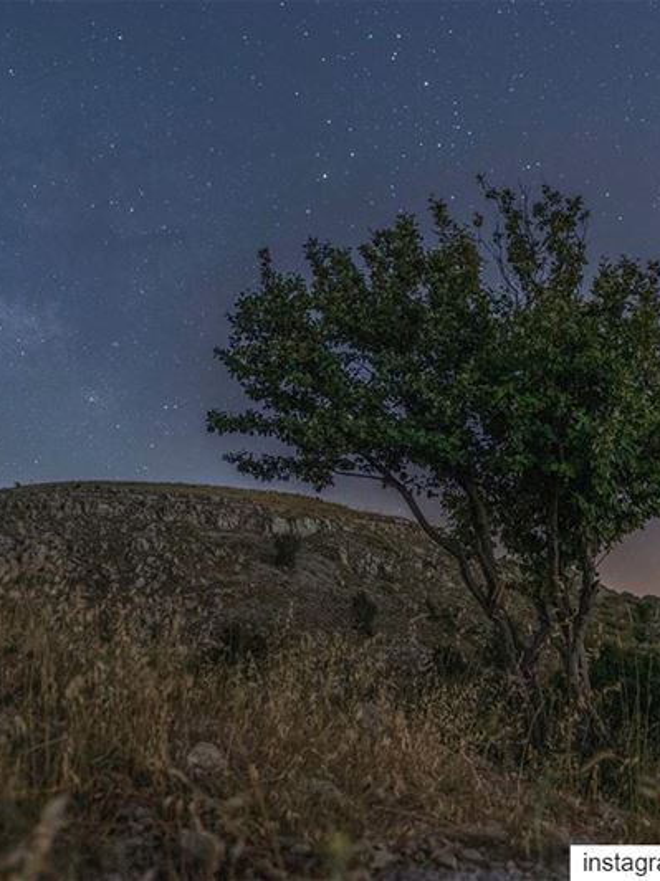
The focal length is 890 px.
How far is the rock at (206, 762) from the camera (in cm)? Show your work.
Edges: (184, 762), (228, 762)
Actual size ≈ 24.4 cm
Apparent size = 228 − 184 = 44 px
Depth = focal length × actual size / apparent size = 890 × 24.4 / 44 = 493.5 cm
